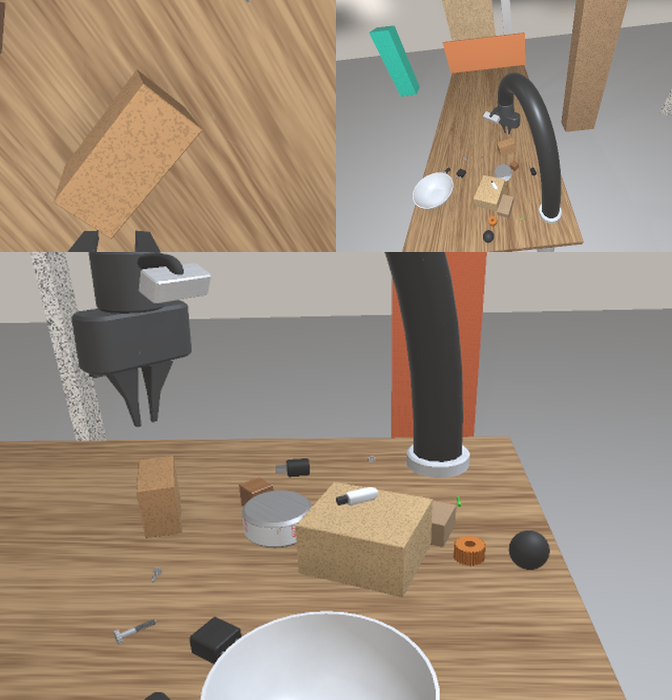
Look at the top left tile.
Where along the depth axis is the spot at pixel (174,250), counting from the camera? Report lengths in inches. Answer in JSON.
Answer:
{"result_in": 13.0}
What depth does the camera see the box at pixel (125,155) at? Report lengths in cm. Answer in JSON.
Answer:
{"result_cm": 23.4}
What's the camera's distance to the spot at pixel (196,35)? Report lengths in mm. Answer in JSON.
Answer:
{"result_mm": 289}
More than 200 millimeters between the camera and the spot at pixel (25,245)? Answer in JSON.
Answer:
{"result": true}
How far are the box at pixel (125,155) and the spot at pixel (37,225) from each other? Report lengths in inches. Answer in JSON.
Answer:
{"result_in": 4.9}
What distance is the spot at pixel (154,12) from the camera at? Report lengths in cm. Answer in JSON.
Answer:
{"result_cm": 28.1}
